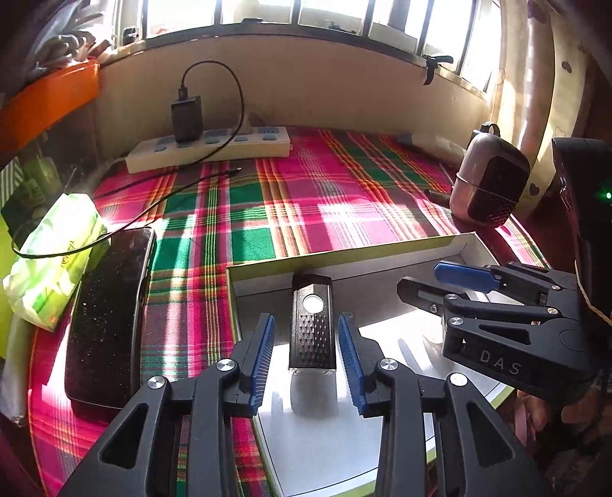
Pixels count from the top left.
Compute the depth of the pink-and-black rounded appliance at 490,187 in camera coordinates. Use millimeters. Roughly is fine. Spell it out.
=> two hundred twenty-three millimetres
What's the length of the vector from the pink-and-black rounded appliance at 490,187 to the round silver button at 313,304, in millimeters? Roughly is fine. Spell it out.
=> two hundred seventy-two millimetres
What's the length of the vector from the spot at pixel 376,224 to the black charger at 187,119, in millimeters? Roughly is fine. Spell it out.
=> two hundred ninety-three millimetres
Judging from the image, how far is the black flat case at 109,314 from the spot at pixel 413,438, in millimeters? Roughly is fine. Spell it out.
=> one hundred ninety-six millimetres
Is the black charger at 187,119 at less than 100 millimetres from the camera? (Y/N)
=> N
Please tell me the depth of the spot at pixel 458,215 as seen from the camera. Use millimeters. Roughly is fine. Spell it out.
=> two hundred seventy-one millimetres
